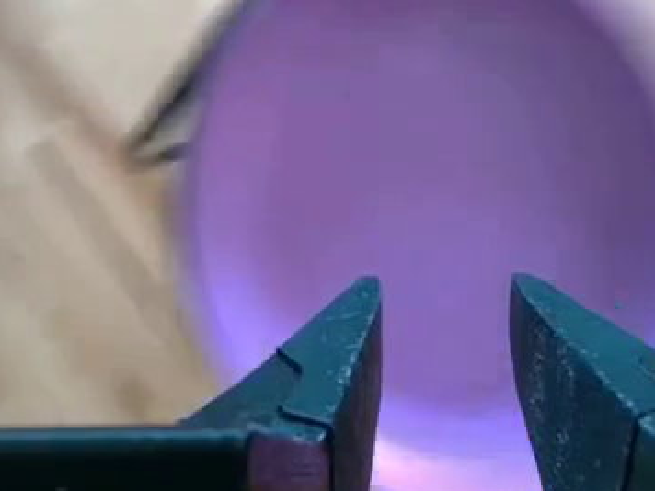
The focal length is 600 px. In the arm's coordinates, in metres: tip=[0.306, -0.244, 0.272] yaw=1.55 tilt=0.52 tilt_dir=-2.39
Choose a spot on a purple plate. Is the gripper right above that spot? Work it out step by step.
Purple plate: at (446, 142)
Spot straight below the gripper: (534, 254)
Offset right in the picture ≈ -0.032 m
Offset up in the picture ≈ 0.040 m
Picture right, in the arm's axes = (cos(yaw), sin(yaw)) = (cos(1.55), sin(1.55)) = (0.021, 1.000)
Picture up, in the arm's axes = (-sin(yaw), cos(yaw)) = (-1.000, 0.021)
Move = offset right · picture right + offset up · picture up = -0.032 · (0.021, 1.000) + 0.040 · (-1.000, 0.021) = (-0.041, -0.031) m
Target = tip + move = (0.306, -0.244) + (-0.041, -0.031) = (0.265, -0.275) m
Length of the move = √((-0.041)² + (-0.031)²) = 0.051 m
Lined up (within 0.02 m)? 0.051 ≥ 0.02, so no
